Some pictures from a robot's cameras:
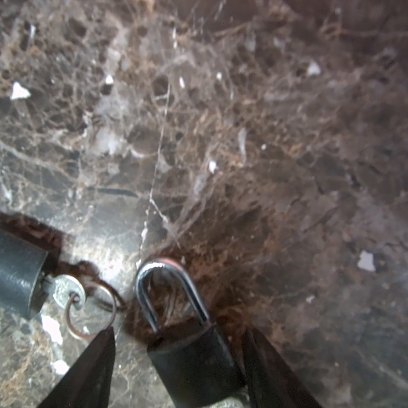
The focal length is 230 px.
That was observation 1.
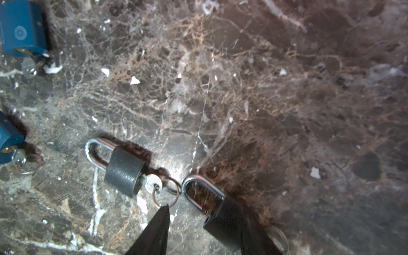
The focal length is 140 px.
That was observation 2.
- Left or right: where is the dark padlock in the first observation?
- left
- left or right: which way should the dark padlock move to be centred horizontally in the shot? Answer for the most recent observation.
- right
